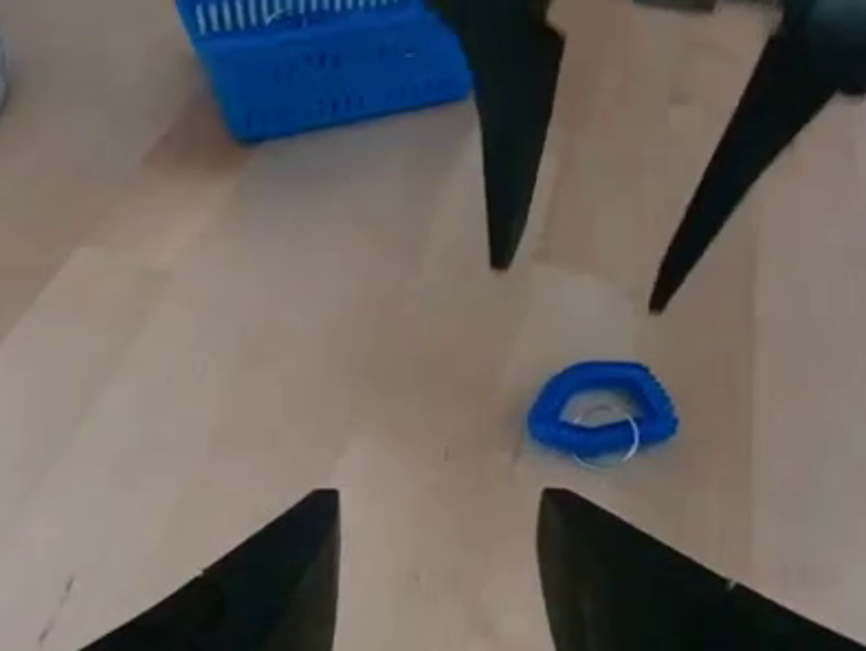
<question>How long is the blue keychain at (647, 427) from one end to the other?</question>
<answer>52 millimeters.</answer>
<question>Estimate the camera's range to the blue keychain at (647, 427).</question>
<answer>Roughly 256 millimeters.</answer>
